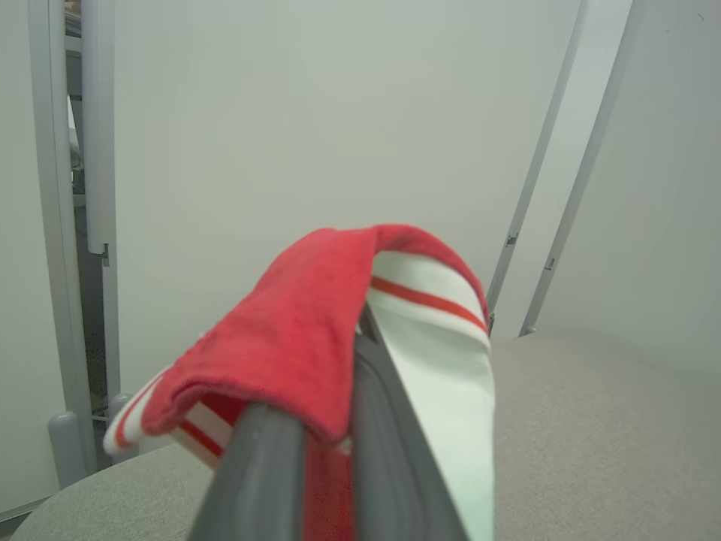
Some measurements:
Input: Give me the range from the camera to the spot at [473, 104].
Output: 32.9 inches.
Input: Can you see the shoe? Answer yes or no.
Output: No.
